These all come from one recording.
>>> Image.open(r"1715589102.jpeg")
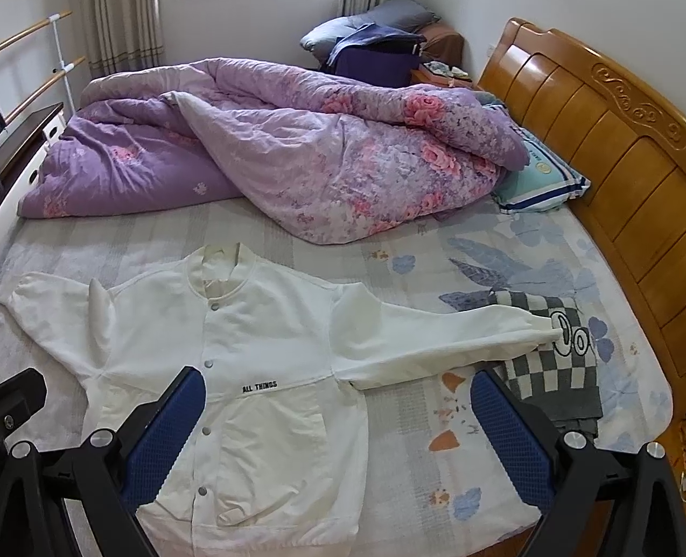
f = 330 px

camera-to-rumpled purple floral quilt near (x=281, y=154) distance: 83.6 centimetres
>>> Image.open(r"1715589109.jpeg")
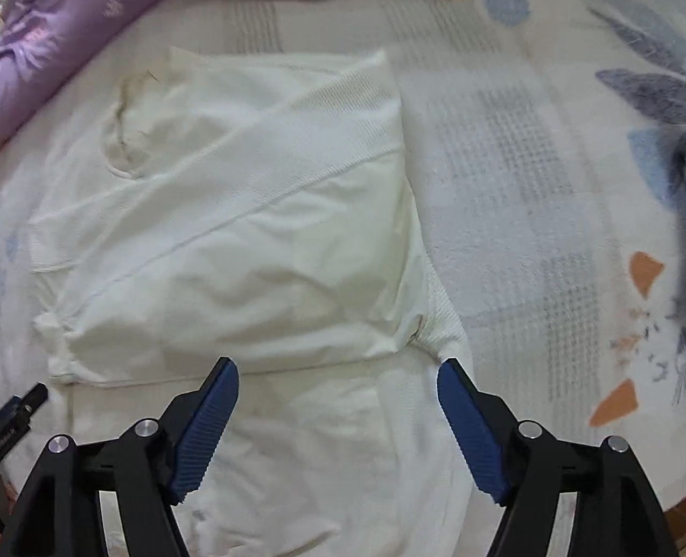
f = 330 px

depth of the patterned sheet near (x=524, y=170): 30.0 centimetres
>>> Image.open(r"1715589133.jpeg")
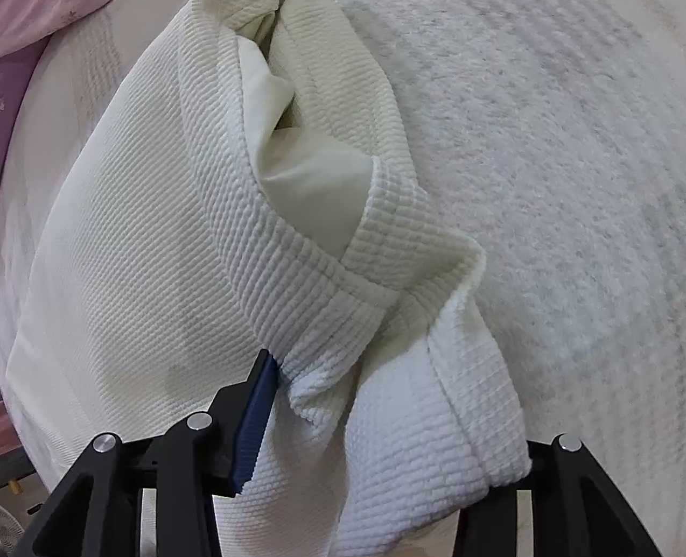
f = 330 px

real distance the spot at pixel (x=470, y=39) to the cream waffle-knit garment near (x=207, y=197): 12.5 centimetres
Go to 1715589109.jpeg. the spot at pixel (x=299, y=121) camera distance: 29.2 centimetres
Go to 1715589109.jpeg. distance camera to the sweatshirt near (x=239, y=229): 28.2 centimetres
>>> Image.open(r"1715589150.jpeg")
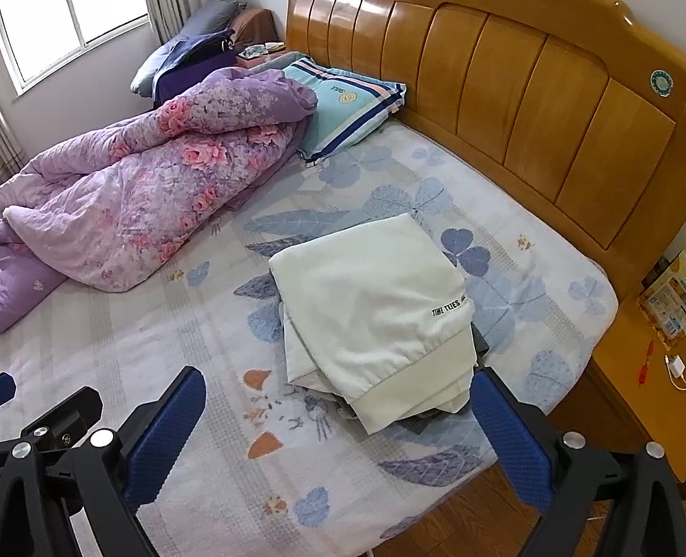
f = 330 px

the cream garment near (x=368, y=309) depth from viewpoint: 52.7 centimetres
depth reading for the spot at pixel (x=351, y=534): 43.6 centimetres
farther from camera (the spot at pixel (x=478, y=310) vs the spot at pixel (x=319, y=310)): the spot at pixel (x=478, y=310)
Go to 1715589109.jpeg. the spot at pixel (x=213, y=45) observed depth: 34.3 centimetres
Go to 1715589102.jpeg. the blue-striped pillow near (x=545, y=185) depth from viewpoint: 102.9 centimetres
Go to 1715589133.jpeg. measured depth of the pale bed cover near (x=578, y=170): 10.3 centimetres
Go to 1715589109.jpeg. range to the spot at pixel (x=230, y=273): 28.0 centimetres
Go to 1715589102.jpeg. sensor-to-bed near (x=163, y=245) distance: 79.0 centimetres
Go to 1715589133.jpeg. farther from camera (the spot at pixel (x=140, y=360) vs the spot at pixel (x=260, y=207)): the spot at pixel (x=140, y=360)
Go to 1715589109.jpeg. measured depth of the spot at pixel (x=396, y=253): 28.9 centimetres
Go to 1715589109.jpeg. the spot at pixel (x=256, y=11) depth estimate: 33.9 centimetres
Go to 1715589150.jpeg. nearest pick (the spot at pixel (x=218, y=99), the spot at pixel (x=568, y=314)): the spot at pixel (x=568, y=314)
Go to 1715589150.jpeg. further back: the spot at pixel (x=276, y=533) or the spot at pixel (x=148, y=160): the spot at pixel (x=148, y=160)
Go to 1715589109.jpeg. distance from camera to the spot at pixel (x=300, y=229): 27.7 centimetres
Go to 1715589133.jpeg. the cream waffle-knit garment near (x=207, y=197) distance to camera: 9.5 centimetres
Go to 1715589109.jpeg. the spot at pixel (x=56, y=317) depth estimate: 34.0 centimetres
